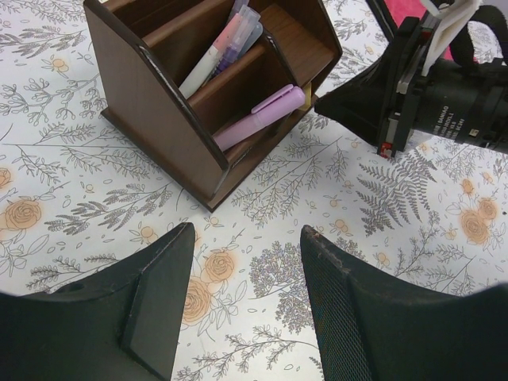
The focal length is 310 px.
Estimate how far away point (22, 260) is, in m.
0.25
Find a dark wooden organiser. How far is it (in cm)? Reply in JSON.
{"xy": [151, 43], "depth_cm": 20.0}
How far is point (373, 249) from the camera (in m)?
0.34
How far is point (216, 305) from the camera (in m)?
0.28
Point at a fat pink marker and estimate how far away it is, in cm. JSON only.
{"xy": [281, 103], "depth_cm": 25.5}
